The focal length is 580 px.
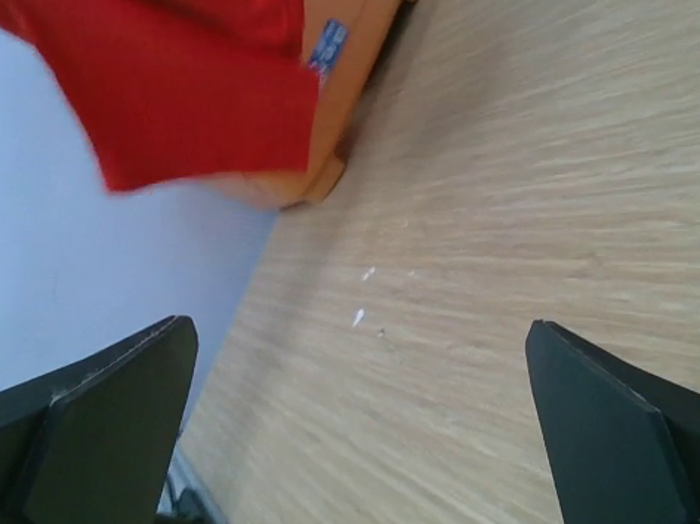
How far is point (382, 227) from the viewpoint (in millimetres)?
533

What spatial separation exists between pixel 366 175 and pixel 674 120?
0.353 meters

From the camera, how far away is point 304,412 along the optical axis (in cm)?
51.1

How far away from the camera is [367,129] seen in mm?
675

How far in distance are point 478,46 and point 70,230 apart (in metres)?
0.580

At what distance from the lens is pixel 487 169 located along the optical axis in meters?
0.428

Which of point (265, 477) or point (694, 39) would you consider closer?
point (694, 39)

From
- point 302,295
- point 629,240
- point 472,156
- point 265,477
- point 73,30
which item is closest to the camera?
point 629,240

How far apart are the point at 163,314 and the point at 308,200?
0.295m

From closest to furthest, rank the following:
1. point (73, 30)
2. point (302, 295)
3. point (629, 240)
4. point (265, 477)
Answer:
point (629, 240)
point (73, 30)
point (265, 477)
point (302, 295)

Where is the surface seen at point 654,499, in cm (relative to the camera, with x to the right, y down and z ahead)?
(4.5, 3.5, 8.3)

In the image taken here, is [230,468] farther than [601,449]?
Yes

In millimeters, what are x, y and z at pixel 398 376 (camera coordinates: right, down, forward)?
(35, 82, 411)

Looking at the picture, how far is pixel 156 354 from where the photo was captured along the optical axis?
126 mm

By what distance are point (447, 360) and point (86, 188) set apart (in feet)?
2.032

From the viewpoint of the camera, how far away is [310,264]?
2.113 feet

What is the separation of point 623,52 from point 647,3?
3.5 centimetres

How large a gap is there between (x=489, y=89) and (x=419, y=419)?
275 millimetres

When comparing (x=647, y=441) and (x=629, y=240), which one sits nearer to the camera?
(x=647, y=441)

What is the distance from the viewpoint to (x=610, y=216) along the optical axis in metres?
0.308

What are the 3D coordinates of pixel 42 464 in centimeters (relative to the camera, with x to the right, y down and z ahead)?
(-4.4, 2.9, 8.3)

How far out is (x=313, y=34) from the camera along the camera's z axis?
647 millimetres

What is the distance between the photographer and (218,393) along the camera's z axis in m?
0.723
